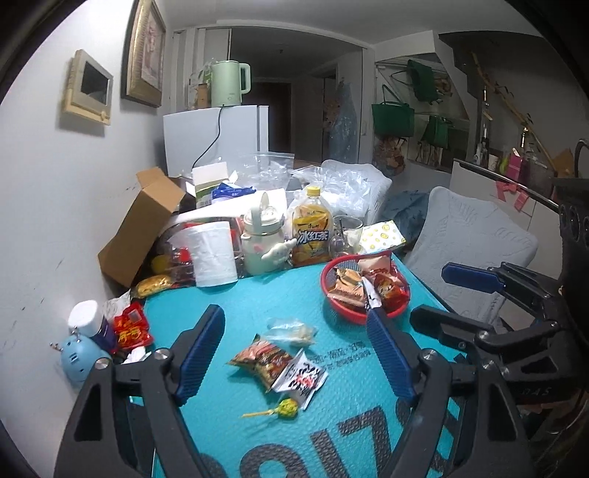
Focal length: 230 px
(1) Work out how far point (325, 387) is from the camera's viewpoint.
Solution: About 28.9 centimetres
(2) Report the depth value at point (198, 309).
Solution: About 40.7 centimetres
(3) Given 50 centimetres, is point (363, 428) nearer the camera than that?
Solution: Yes
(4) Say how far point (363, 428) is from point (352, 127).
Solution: About 231.8 centimetres
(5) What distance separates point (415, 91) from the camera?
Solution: About 164.4 centimetres
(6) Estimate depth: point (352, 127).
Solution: About 195.9 centimetres
